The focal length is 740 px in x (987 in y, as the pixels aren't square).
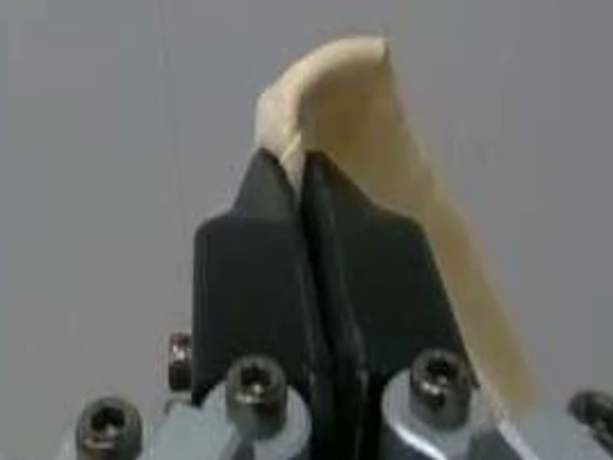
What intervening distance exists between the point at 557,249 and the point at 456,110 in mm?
143

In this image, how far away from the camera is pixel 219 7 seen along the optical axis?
0.551 meters

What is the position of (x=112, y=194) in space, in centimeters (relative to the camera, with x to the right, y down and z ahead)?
(-14.6, -2.0, 54.4)

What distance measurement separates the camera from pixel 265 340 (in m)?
0.106

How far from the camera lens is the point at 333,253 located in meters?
0.123

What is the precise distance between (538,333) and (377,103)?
0.576m

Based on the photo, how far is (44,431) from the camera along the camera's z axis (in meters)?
0.544

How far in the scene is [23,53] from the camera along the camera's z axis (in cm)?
50.1

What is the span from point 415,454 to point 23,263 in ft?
1.582

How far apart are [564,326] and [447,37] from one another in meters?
0.233

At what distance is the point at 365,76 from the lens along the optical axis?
0.162m

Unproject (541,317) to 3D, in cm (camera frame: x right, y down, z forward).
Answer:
(20.9, 5.9, 69.8)

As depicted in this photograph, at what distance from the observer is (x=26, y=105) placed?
0.509m

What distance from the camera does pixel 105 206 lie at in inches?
21.39

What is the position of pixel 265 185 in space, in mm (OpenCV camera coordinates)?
(-8, -6, 139)

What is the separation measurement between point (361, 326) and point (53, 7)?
1.494ft

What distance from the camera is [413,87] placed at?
632 millimetres
